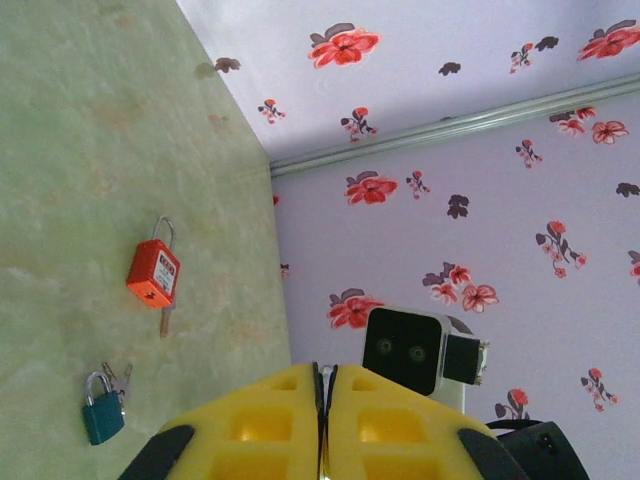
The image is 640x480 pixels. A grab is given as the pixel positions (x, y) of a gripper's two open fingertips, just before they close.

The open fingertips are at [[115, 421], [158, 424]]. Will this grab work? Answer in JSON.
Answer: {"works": false, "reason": "finger_hits_object"}

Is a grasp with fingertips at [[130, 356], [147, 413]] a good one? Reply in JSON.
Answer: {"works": false, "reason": "misses"}

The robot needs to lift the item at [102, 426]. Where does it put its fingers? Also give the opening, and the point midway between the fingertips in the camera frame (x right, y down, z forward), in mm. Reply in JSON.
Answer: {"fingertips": [[95, 380], [114, 445]], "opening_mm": 46, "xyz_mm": [-142, 115, 258]}

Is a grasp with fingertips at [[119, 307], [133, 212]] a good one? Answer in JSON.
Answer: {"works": false, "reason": "slips"}

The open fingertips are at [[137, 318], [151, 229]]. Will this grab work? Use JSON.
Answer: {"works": true}

